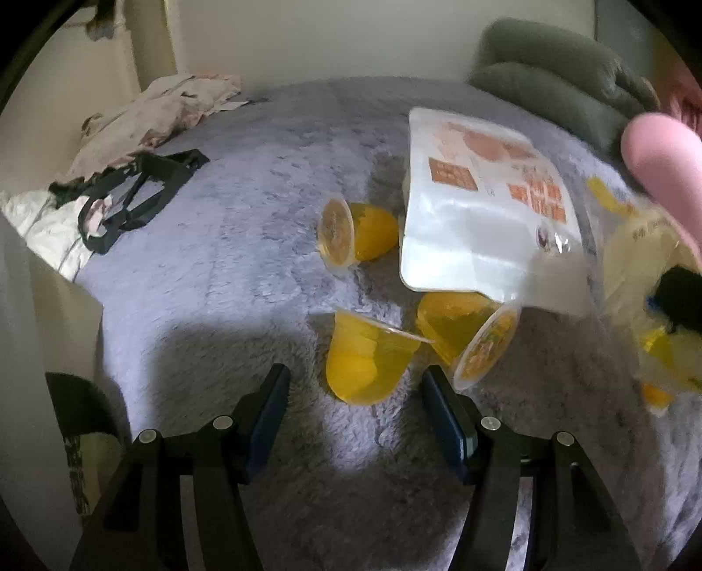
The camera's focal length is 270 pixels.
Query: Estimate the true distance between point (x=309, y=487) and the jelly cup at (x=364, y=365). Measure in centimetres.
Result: 5.5
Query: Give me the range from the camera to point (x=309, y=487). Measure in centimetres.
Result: 8.7
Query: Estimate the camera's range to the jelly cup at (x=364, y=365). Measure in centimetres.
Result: 9.8
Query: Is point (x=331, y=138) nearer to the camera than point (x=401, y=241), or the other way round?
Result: point (x=401, y=241)
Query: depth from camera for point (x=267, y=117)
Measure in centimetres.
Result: 38.9
